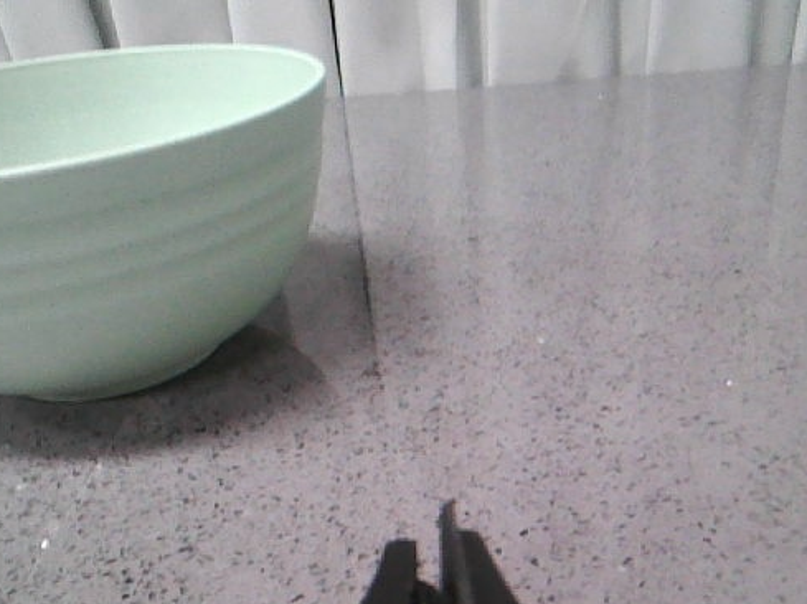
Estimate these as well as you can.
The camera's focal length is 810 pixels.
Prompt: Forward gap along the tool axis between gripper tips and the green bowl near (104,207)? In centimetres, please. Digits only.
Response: 12.1

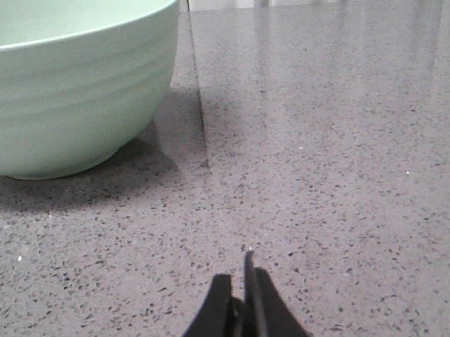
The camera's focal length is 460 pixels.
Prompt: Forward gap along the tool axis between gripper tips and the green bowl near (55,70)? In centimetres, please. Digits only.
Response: 12.2

